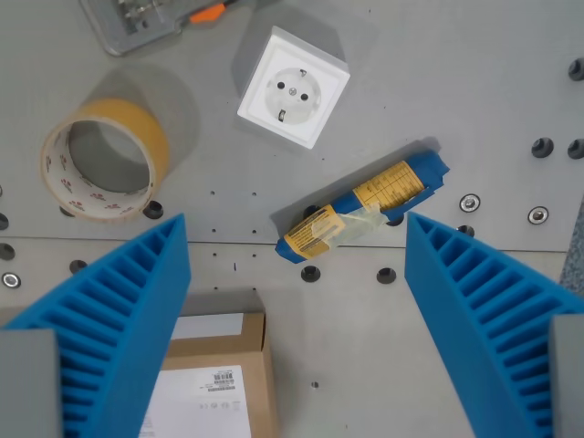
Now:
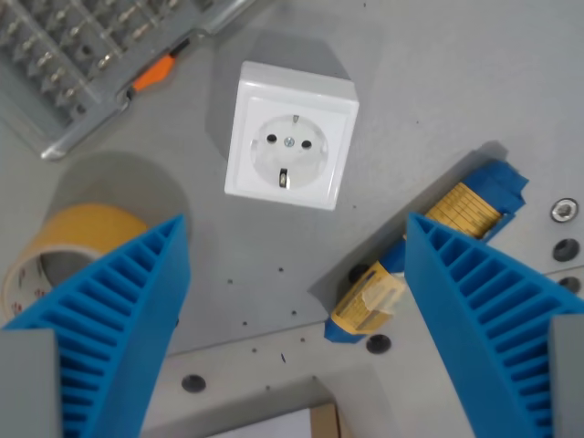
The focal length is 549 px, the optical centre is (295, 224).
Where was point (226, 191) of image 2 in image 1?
[238, 113]
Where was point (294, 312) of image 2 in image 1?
[254, 231]
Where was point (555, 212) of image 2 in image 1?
[463, 202]
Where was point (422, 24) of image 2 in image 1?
[405, 36]
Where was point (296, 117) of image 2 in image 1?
[304, 72]
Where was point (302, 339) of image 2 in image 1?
[254, 255]
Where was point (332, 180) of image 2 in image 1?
[316, 126]
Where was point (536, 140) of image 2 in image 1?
[462, 144]
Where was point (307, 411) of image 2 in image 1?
[242, 315]
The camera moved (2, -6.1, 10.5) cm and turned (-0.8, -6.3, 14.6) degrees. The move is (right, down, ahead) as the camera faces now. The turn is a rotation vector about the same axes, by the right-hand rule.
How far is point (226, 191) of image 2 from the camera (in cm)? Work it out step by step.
In image 1: (238, 113)
Lens distortion: small
Without the rotation = (238, 113) rotated by (0.8, 6.3, -14.6) degrees = (271, 116)
Shift in y = 116 - 191 = -75 px
Pixels from centre = 116 - 224 = -108 px
Depth = (focal length * move down - pixels from centre * move ahead) / shift = (549 * (-6.1) - (-108) * 10.5) / (-75) = (-3348.9 - (-1134)) / (-75) = -2214.9 / (-75) = 29.5 cm
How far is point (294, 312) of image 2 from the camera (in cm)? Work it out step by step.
In image 1: (254, 231)
Lens distortion: small
Without the rotation = (254, 231) rotated by (0.8, 6.3, -14.6) degrees = (316, 226)
Shift in y = 226 - 312 = -86 px
Pixels from centre = 226 - 224 = 2 px
Depth = (focal length * move down - pixels from centre * move ahead) / shift = (549 * (-6.1) - 2 * 10.5) / (-86) = (-3348.9 - 21) / (-86) = -3369.9 / (-86) = 39.2 cm
